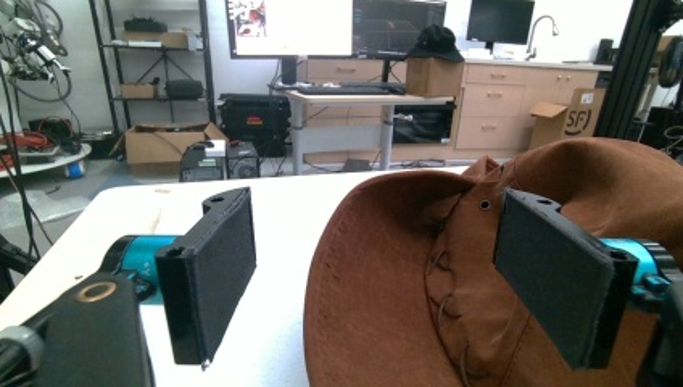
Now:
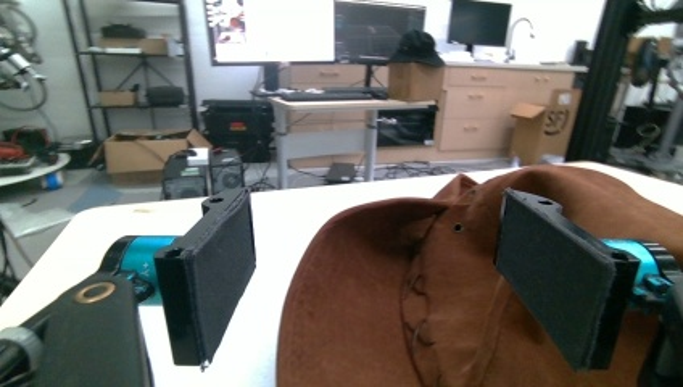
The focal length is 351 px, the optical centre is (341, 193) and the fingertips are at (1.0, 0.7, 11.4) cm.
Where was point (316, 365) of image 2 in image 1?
[342, 327]
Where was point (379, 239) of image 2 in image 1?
[402, 215]
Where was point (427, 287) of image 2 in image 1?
[453, 263]
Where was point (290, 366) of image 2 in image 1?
[318, 325]
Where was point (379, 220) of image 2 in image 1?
[403, 195]
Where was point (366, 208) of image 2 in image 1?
[393, 178]
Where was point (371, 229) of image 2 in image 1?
[395, 204]
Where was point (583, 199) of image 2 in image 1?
[627, 164]
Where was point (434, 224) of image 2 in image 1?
[459, 202]
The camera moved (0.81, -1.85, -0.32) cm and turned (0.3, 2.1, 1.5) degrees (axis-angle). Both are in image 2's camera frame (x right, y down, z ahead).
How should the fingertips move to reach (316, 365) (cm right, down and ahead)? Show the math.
In image 1: (342, 327)
Lens distortion: small
Without the rotation = (342, 327) rotated by (-0.3, -2.1, -1.5) degrees = (333, 329)
Shift in y = 329 − 365 = -36 px
Pixels from centre = 329 − 193 = 136 px
Depth = (focal length × move down − pixels from centre × move ahead) ÷ shift = (351 × (-1.85) − 136 × (-0.32)) ÷ (-36) = (-649.35 − (-43.52)) ÷ (-36) = -605.83 ÷ (-36) = 16.8 cm
Right of the camera = (x − centre x) × depth ÷ focal length = (316 − 341) × 16.8 ÷ 351 = -1.2 cm
Down from the camera = (y − centre y) × depth ÷ focal length = (365 − 193) × 16.8 ÷ 351 = 8.2 cm
Offset = (right, down, depth) − fingertips = (-1.2, 8.2, 16.8) − (1.0, 0.7, 11.4) = (-2.2, 7.5, 5.4) cm
Would closing now pinch that exact spot? no
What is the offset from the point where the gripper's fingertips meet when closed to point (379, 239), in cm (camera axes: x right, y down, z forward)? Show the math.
In image 1: (402, 215)
Lens distortion: small
Without the rotation = (402, 215) rotated by (-0.3, -2.1, -1.5) degrees = (389, 215)
Shift in y = 215 − 239 = -24 px
Pixels from centre = 215 − 193 = 22 px
Depth = (focal length × move down − pixels from centre × move ahead) ÷ shift = (351 × (-1.85) − 22 × (-0.32)) ÷ (-24) = (-649.35 − (-7.04)) ÷ (-24) = -642.31 ÷ (-24) = 26.8 cm
Right of the camera = (x − centre x) × depth ÷ focal length = (379 − 341) × 26.8 ÷ 351 = 2.9 cm
Down from the camera = (y − centre y) × depth ÷ focal length = (239 − 193) × 26.8 ÷ 351 = 3.5 cm
Offset = (right, down, depth) − fingertips = (2.9, 3.5, 26.8) − (1.0, 0.7, 11.4) = (1.9, 2.8, 15.4) cm
Would closing now pinch that exact spot? no
